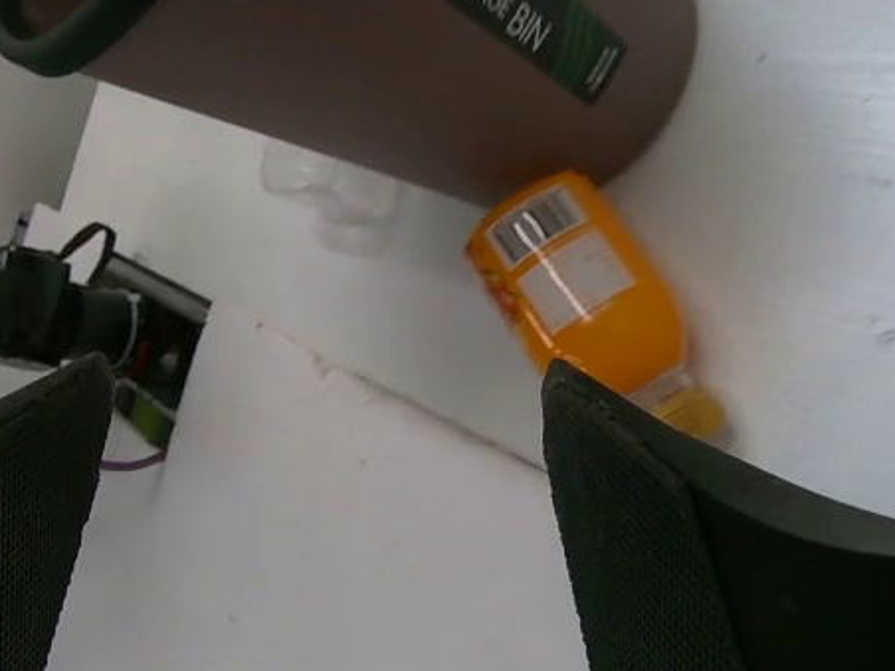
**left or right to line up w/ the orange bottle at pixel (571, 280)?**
Horizontally, the orange bottle at pixel (571, 280) is offset from the gripper to the right.

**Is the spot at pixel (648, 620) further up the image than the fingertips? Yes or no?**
No.

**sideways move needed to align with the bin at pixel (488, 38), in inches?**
In the left-right direction, the bin at pixel (488, 38) is displaced from the claw by 1.9 in right.

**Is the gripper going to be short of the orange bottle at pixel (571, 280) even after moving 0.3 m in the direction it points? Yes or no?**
no

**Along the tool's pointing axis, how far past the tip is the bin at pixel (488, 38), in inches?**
In the pointing direction, the distance still to close between the jaws and the bin at pixel (488, 38) is 5.8 in.

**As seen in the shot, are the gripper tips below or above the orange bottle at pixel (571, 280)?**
The gripper tips appear below the orange bottle at pixel (571, 280) in the shot.

